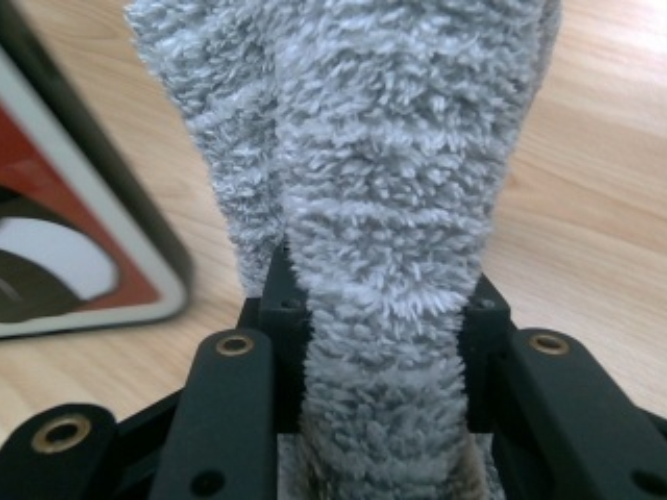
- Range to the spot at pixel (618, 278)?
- 16.0 centimeters.
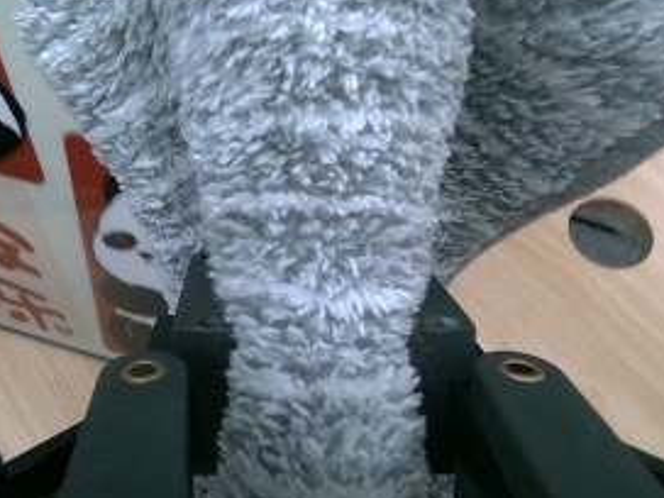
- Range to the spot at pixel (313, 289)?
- 7.3 centimeters.
